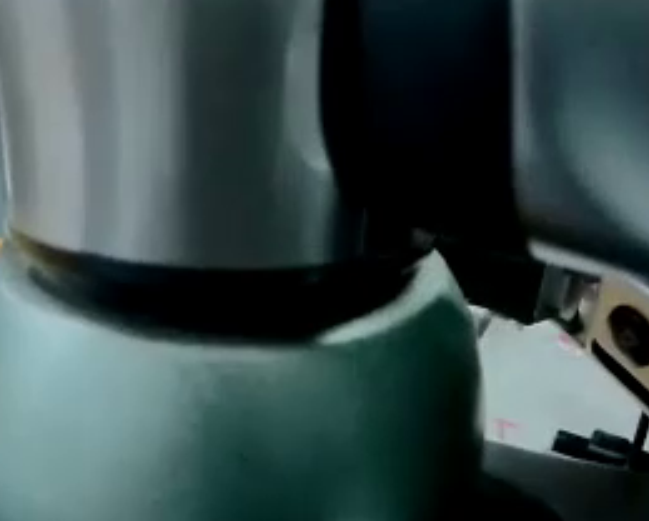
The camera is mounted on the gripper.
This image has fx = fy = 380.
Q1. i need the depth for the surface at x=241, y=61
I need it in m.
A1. 0.040 meters.

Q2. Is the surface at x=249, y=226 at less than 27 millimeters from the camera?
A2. No.

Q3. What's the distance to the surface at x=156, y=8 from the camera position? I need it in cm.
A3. 3.4 centimeters.

